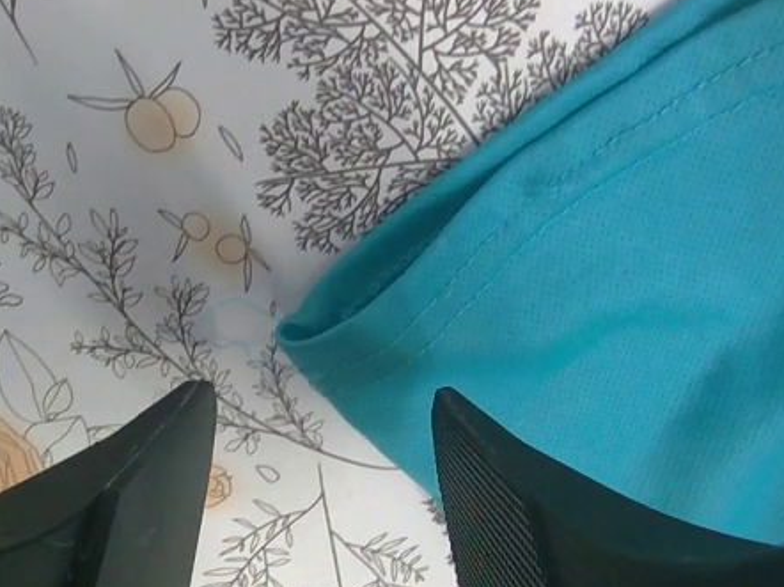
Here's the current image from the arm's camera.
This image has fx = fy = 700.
the teal cloth located at (653, 275) lateral side: right
the teal cloth located at (653, 275) z distance from camera: 0.155 m
